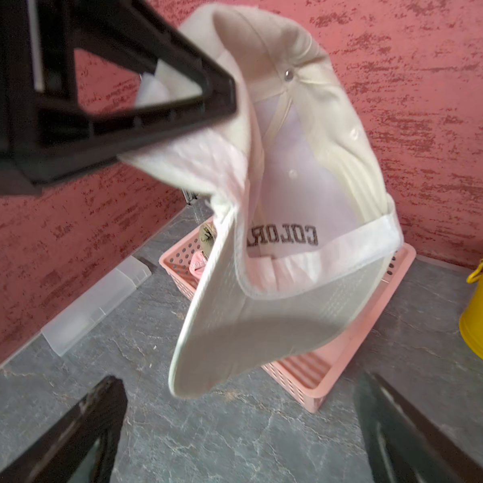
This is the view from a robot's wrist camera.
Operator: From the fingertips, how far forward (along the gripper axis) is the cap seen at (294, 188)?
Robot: The fingertips would draw level with the cap seen at (294, 188) after a forward move of 4.5 inches.
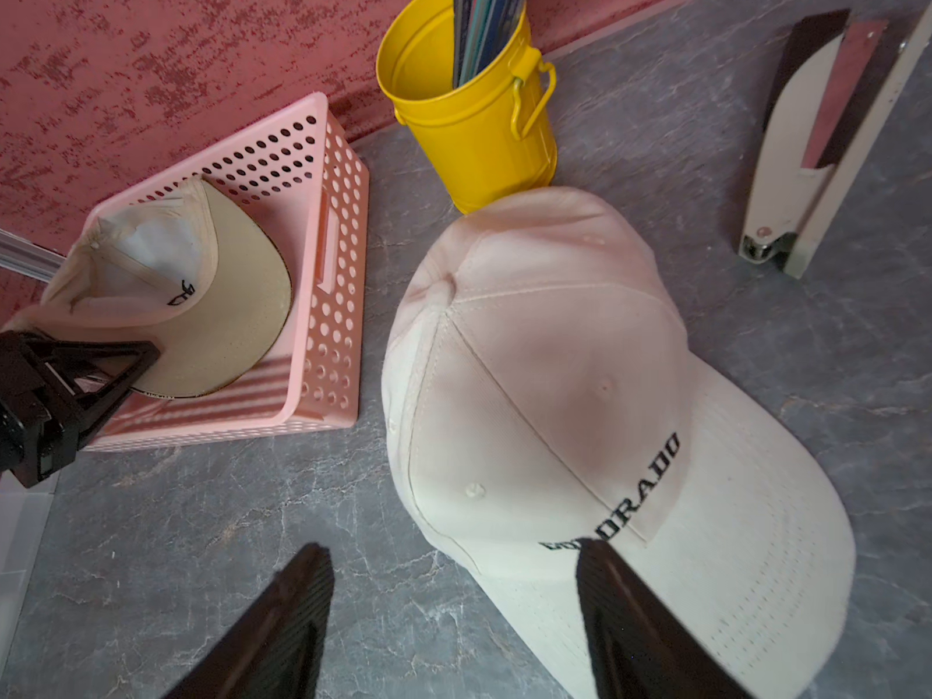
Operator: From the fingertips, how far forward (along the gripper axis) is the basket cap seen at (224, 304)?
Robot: The fingertips would draw level with the basket cap seen at (224, 304) after a forward move of 11.1 inches.
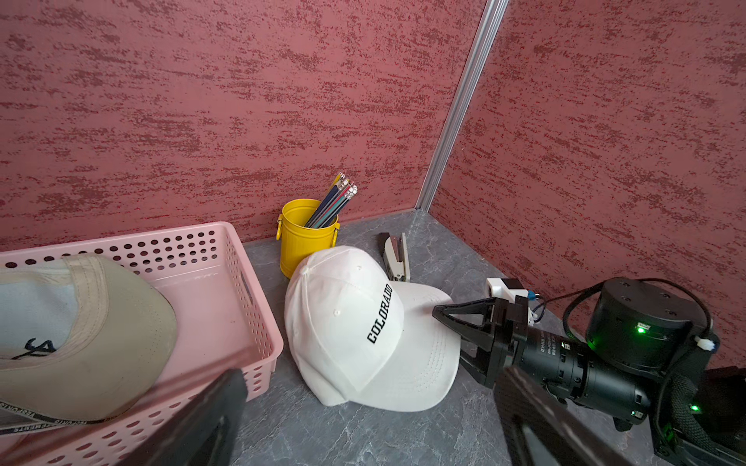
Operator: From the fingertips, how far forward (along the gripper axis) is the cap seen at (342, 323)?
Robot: The fingertips would draw level with the cap seen at (342, 323) after a forward move of 6.1 inches.
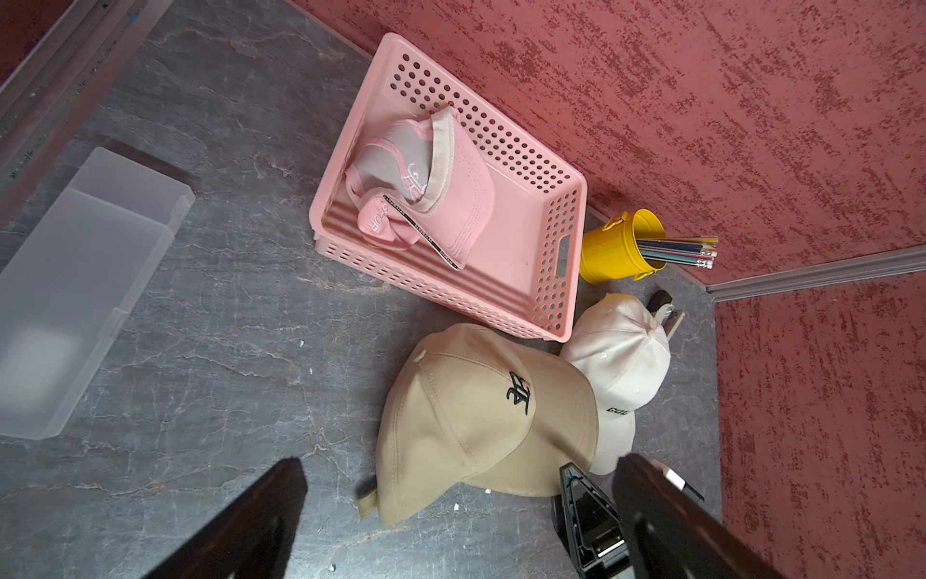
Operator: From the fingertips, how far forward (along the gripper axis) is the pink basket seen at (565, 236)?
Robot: The fingertips would draw level with the pink basket seen at (565, 236) after a forward move of 16.2 inches.
